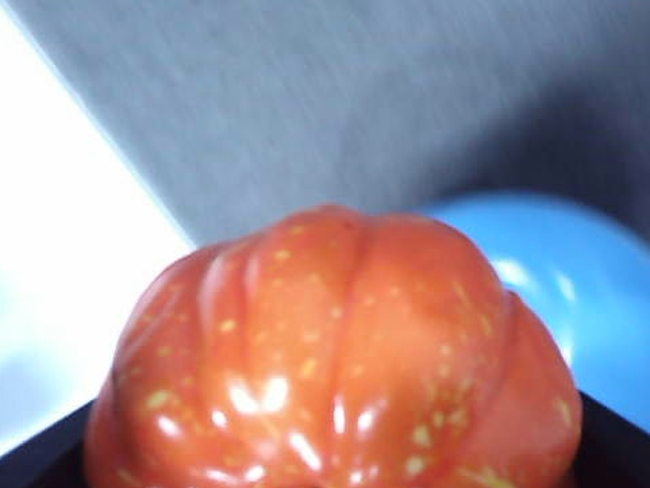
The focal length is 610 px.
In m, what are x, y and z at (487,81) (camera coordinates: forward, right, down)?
(0.232, 0.062, -0.062)

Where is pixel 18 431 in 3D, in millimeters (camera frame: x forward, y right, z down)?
(284, -141, 87)

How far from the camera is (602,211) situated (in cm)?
24.4

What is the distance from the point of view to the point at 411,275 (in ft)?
0.298

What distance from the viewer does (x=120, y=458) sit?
8.9cm

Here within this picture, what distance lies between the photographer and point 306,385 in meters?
0.081

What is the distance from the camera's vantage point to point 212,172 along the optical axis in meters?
0.248

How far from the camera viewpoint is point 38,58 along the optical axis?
0.240 metres

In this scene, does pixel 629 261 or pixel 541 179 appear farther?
pixel 541 179

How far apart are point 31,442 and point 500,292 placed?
7.7 centimetres

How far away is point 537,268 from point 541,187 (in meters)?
0.033

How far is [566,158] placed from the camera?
0.238 m

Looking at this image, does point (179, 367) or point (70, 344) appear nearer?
point (179, 367)

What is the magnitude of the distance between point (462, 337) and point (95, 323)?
21.9cm

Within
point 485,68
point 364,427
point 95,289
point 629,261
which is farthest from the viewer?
point 95,289

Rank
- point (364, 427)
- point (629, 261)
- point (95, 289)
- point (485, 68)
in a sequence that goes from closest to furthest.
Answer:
point (364, 427) < point (629, 261) < point (485, 68) < point (95, 289)

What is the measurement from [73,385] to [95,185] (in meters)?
0.093

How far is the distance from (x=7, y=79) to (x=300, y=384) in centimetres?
21.8

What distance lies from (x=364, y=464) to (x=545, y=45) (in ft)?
0.646

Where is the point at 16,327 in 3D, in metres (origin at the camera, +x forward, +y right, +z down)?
(0.271, -0.135, 0.037)

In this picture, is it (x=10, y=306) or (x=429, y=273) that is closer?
(x=429, y=273)

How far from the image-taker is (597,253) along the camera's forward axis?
0.211m

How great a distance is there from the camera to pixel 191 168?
248 millimetres
